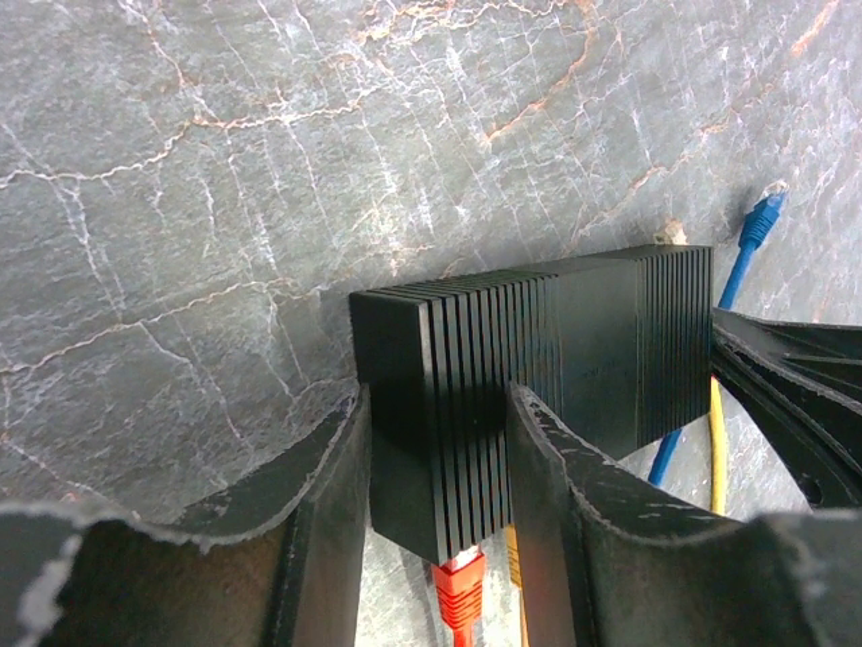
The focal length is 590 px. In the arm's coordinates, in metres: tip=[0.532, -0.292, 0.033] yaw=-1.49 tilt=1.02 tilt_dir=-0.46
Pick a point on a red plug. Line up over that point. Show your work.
Red plug: at (455, 578)
Spot straight below the gripper: (443, 397)
Gap right in the picture ~ 0.010 m
Gap up in the picture ~ -0.054 m
Picture right, in the arm's axes = (cos(yaw), sin(yaw)) = (cos(-1.49), sin(-1.49)) = (0.081, -0.997)
Picture up, in the arm's axes = (-sin(yaw), cos(yaw)) = (0.997, 0.081)
Move = gap right * picture right + gap up * picture up = 0.010 * (0.081, -0.997) + (-0.054) * (0.997, 0.081) = (-0.053, -0.014) m
Target = tip + move = (0.532, -0.292) + (-0.053, -0.014) = (0.479, -0.306) m
Distance to move = sqrt((-0.053)**2 + (-0.014)**2) = 0.055 m
Lined up before the move (within 0.02 m)? 0.055 >= 0.02, so no
